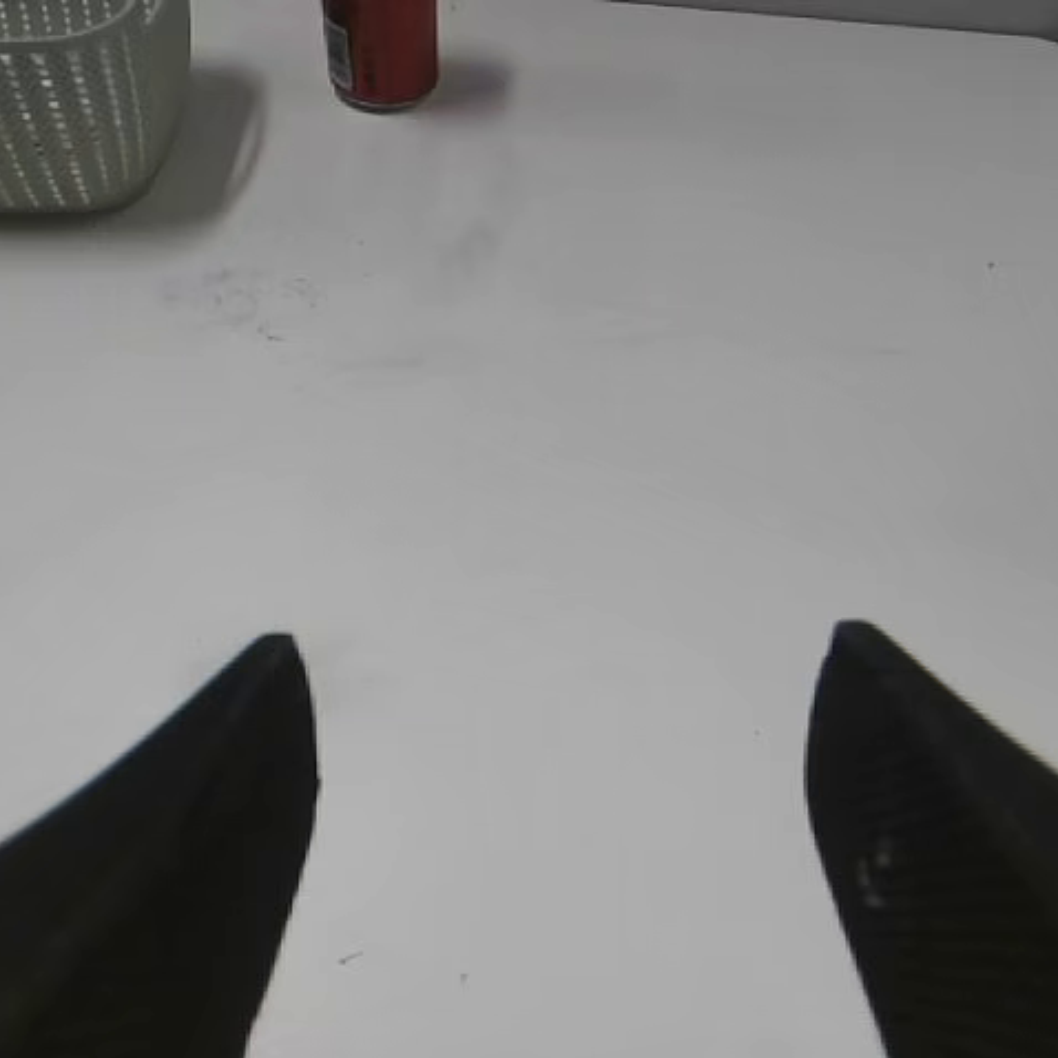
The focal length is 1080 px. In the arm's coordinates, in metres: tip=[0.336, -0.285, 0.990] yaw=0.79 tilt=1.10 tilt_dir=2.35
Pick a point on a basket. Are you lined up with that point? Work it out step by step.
Basket: at (7, 105)
Where the gripper would land if lowered straight down: (554, 1049)
Offset right in the picture ≈ -0.170 m
Offset up in the picture ≈ 0.258 m
Picture right, in the arm's axes = (cos(yaw), sin(yaw)) = (cos(0.79), sin(0.79)) = (0.704, 0.710)
Picture up, in the arm's axes = (-sin(yaw), cos(yaw)) = (-0.710, 0.704)
Move = offset right · picture right + offset up · picture up = -0.170 · (0.704, 0.710) + 0.258 · (-0.710, 0.704) = (-0.303, 0.061) m
Target = tip + move = (0.336, -0.285) + (-0.303, 0.061) = (0.033, -0.224) m
Distance to move = √((-0.303)² + 0.061²) = 0.309 m
Lined up (within 0.02 m)? 0.309 ≥ 0.02, so no
